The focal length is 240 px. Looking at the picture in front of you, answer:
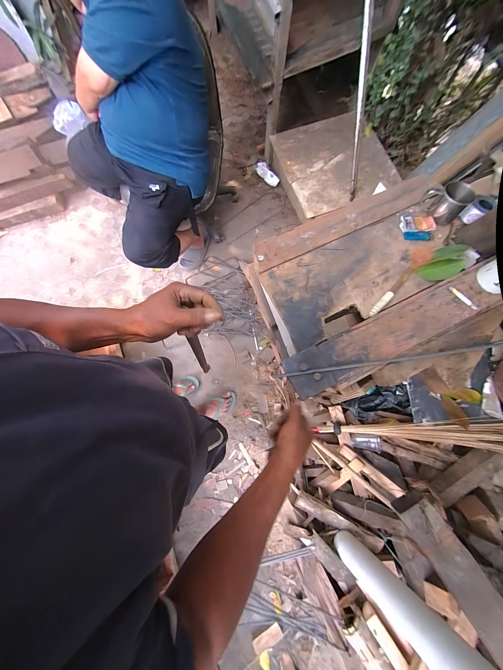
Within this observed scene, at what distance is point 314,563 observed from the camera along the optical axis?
2.759ft

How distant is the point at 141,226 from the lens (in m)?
1.03

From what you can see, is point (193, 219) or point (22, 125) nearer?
point (193, 219)

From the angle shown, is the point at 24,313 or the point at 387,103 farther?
the point at 387,103

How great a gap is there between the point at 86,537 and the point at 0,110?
8.699ft

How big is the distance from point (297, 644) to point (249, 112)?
298.2 centimetres

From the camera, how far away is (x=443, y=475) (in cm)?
77.1

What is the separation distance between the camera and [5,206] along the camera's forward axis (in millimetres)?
1529

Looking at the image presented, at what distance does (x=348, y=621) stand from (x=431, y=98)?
2.16 metres

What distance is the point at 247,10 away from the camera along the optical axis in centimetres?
117.1

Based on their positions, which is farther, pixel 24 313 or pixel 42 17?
pixel 42 17

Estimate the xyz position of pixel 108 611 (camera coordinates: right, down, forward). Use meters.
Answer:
(-0.094, 0.182, 0.157)

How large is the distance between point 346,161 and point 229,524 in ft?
5.59

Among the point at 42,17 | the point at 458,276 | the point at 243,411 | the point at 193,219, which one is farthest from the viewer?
the point at 42,17

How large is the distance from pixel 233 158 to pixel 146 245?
1.04 m

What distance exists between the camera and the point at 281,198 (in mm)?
1541

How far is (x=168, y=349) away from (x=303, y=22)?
1706mm

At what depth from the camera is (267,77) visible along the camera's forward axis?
1.19m

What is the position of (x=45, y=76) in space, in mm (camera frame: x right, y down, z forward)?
(-1347, -1692, 1560)

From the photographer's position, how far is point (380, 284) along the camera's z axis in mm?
643

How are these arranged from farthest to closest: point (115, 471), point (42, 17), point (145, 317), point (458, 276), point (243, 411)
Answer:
point (42, 17)
point (243, 411)
point (458, 276)
point (145, 317)
point (115, 471)

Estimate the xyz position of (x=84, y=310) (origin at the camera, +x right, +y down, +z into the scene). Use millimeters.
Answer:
(-241, -36, 346)

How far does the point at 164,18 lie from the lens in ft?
2.33
